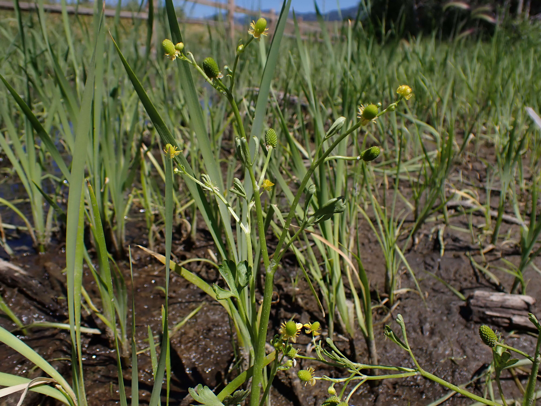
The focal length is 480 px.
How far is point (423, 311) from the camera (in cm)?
38.7
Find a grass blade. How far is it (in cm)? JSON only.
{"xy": [179, 158], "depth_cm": 26.0}
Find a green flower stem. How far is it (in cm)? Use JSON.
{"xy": [306, 182], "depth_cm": 22.1}
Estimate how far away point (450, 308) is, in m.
0.386
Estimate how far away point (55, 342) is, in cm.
36.4
